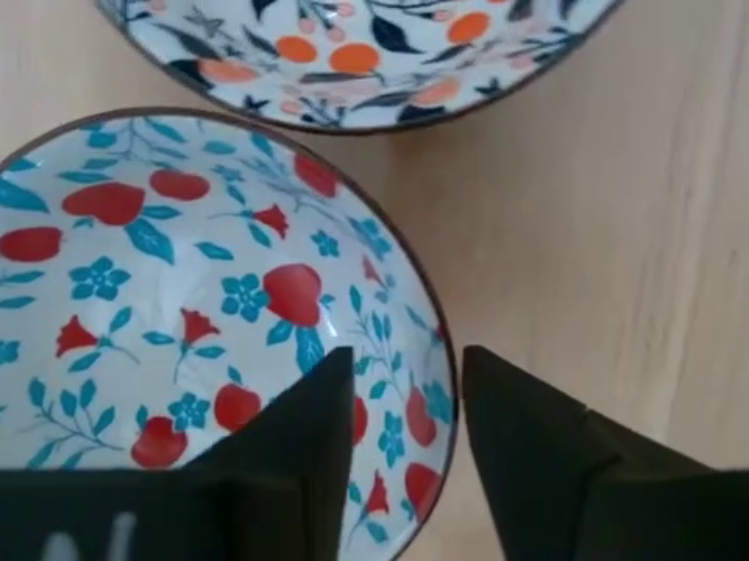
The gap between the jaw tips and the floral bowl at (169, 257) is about 84 mm.
